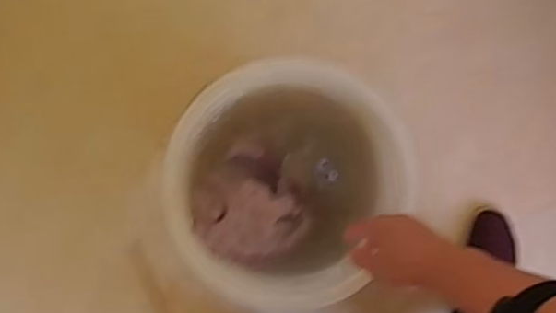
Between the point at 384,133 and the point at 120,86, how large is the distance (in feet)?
1.634

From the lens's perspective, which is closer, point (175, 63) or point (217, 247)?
point (217, 247)

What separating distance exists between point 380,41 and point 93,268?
0.668 metres

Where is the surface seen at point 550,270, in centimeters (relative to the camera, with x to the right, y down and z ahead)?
(48.8, 20.4, 108.1)

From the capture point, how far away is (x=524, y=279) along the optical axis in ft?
1.438

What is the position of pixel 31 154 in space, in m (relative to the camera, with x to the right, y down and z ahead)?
(-0.392, -0.004, 0.944)

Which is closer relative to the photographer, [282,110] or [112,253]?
[282,110]

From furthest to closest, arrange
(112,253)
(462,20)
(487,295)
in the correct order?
(462,20), (112,253), (487,295)

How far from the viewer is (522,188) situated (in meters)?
1.096

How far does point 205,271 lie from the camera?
2.503 ft

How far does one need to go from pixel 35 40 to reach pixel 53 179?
0.737ft

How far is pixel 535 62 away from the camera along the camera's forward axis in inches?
42.21

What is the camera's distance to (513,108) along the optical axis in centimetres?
108.8

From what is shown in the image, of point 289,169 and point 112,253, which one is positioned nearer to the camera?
point 289,169

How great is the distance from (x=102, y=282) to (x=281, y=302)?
36.2cm

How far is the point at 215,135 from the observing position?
0.775m

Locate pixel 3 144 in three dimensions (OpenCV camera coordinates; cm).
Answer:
(-42.3, -1.8, 91.3)

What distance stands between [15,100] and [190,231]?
1.270 feet

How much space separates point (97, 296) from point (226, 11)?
0.568 metres

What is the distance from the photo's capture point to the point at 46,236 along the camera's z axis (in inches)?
37.44

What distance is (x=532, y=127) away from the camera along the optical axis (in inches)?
42.59

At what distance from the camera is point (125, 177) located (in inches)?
41.17

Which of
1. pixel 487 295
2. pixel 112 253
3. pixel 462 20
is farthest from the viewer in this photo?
pixel 462 20
